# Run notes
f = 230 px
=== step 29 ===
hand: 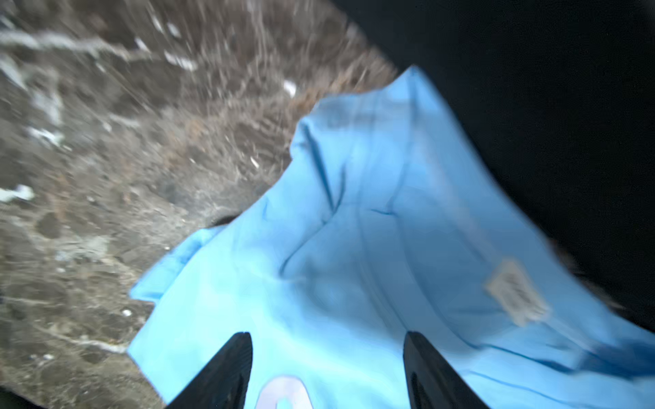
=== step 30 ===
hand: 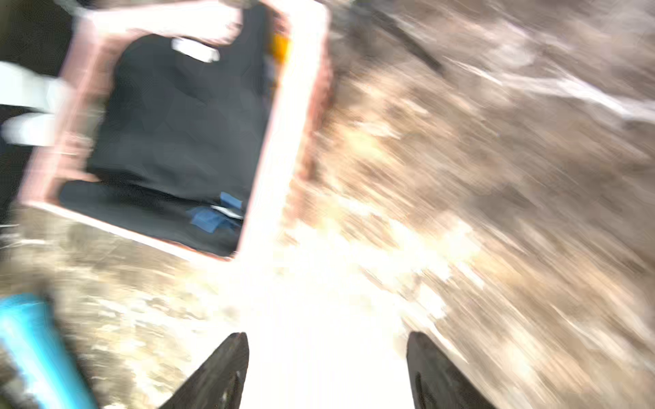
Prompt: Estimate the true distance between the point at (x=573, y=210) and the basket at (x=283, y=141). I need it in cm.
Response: Measured point to point, the point at (x=573, y=210) and the basket at (x=283, y=141) are 26.6 cm apart.

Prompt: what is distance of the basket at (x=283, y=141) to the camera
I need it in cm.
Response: Looking through the camera, the basket at (x=283, y=141) is about 19.5 cm away.

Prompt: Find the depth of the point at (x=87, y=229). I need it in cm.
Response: The estimated depth of the point at (x=87, y=229) from the camera is 37.3 cm.

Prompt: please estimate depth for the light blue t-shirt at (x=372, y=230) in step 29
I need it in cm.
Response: The camera sees the light blue t-shirt at (x=372, y=230) in step 29 at a depth of 12.5 cm.

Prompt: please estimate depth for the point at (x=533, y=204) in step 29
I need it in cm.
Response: The estimated depth of the point at (x=533, y=204) in step 29 from the camera is 11.4 cm.

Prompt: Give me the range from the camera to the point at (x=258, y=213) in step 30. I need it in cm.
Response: The camera's distance to the point at (x=258, y=213) in step 30 comes out to 18.9 cm.

